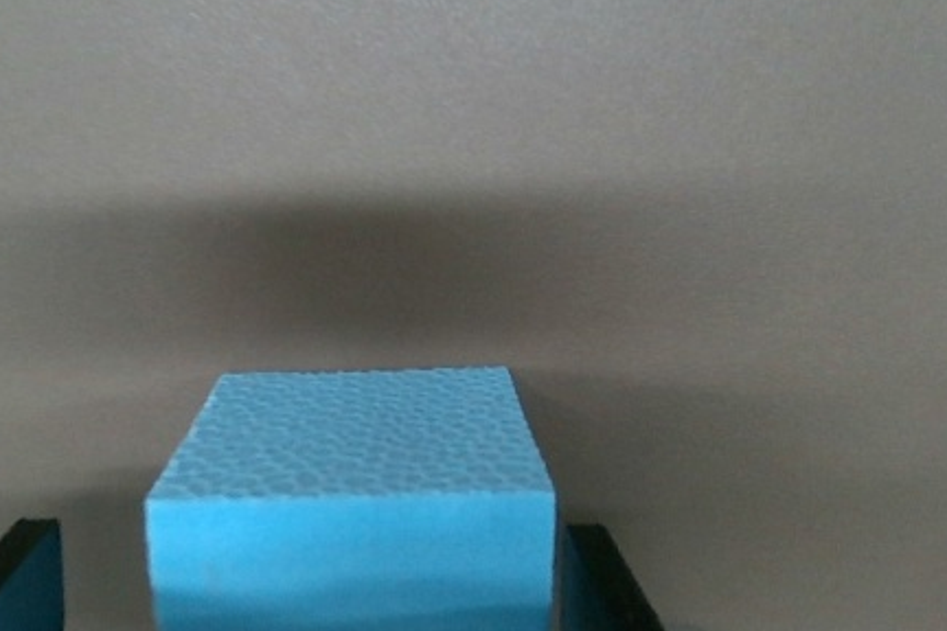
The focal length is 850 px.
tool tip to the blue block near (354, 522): 52 mm
